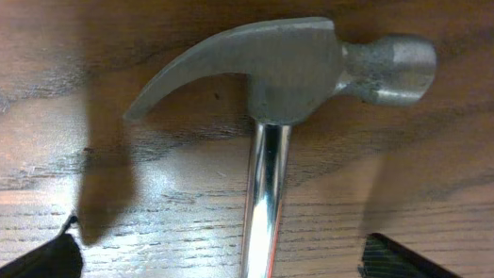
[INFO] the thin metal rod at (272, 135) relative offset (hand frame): 1.4 cm to the right, 4.1 cm up, 0.2 cm forward
